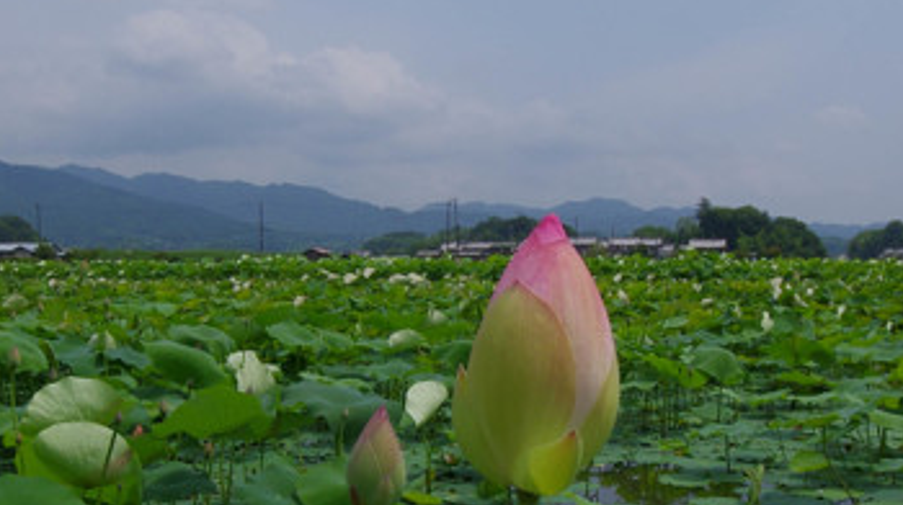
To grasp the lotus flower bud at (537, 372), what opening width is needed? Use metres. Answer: 0.075 metres
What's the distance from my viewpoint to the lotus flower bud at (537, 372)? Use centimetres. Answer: 63.5 centimetres
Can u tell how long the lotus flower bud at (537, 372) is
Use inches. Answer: 5.3 inches
